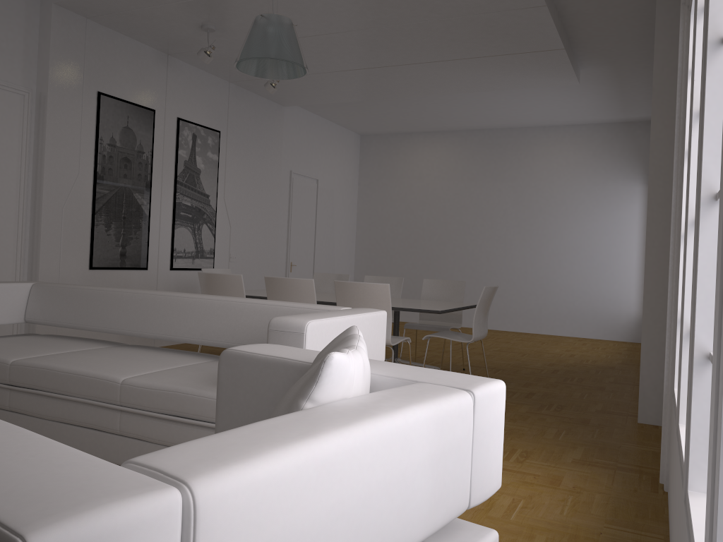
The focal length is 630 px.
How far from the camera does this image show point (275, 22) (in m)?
3.75

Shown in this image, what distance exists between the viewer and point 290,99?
29.1 feet

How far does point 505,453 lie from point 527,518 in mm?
946

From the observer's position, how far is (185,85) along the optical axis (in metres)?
7.37

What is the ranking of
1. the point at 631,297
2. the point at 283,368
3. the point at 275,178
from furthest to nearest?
the point at 631,297 → the point at 275,178 → the point at 283,368

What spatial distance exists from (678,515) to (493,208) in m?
9.18

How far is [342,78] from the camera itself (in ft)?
25.3

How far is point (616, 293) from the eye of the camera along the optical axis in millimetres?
10009

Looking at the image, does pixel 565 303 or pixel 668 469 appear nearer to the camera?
pixel 668 469

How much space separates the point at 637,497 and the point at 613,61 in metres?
5.54

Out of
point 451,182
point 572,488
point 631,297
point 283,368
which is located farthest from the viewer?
point 451,182

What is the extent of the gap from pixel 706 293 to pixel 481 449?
77cm

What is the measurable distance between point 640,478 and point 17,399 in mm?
3229

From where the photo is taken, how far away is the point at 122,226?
21.6 feet

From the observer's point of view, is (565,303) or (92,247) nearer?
(92,247)

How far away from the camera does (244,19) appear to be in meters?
5.93

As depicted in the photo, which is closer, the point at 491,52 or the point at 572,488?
the point at 572,488

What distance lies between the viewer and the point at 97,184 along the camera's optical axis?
626 centimetres

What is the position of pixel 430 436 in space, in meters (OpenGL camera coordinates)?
(0.12, -0.32, -1.13)

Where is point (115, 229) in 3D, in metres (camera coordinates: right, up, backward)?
(-2.55, 0.29, -6.49)

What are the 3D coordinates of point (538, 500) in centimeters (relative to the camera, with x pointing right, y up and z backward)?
(84, -114, -296)

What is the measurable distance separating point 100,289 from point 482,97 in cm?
659

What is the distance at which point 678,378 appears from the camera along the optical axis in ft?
7.86
